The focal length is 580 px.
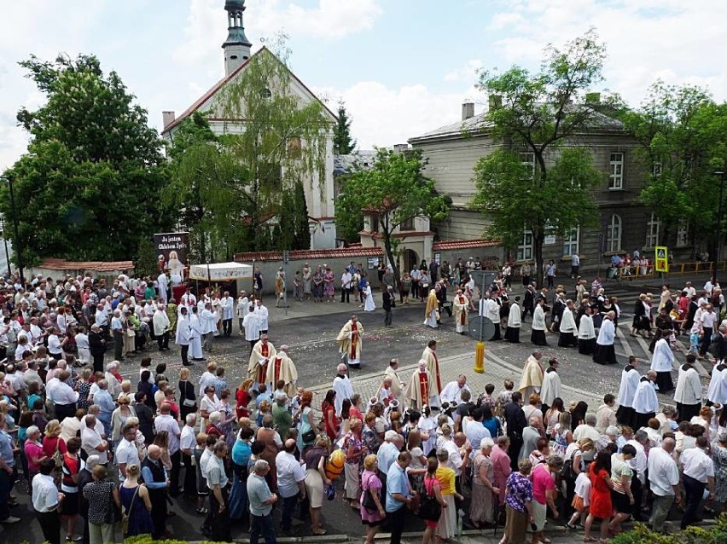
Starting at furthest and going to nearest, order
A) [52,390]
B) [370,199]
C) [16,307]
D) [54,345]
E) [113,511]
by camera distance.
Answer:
[370,199], [16,307], [54,345], [52,390], [113,511]

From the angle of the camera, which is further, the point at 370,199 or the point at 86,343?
the point at 370,199

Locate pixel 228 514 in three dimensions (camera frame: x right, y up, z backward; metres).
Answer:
(-1.91, -3.43, -8.16)

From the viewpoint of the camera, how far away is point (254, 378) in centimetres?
1363

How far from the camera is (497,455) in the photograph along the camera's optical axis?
826 cm

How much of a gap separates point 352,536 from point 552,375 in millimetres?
5304

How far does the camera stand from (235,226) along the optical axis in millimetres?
27656

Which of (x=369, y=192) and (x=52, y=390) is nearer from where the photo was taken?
(x=52, y=390)

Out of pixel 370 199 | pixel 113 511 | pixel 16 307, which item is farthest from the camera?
pixel 370 199

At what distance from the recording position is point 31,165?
88.0 ft

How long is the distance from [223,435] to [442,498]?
3540 mm

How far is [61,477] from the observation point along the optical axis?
26.3 feet

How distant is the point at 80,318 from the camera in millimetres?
18406

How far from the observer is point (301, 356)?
58.0 ft

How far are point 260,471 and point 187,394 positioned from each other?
415 cm

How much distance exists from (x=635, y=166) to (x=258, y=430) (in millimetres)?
33180

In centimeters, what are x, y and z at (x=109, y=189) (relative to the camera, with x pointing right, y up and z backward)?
(-1220, 396, -2777)

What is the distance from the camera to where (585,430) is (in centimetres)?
871

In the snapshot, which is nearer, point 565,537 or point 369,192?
point 565,537

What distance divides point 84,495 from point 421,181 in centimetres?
3078

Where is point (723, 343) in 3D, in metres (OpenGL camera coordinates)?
(9.56, -1.89, -15.37)

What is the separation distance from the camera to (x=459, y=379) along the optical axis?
1061 centimetres

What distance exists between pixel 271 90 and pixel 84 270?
39.6 feet
